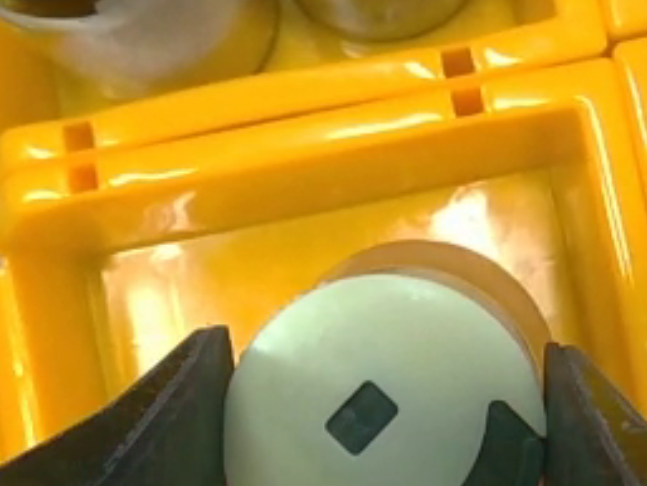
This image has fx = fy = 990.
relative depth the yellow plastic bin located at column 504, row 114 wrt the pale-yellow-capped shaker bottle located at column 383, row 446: 3.3 in
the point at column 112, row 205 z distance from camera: 9.4 in
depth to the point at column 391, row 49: 11.8 in
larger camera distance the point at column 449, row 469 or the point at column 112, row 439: the point at column 449, row 469
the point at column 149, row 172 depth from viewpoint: 9.0 in
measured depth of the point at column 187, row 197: 9.6 in
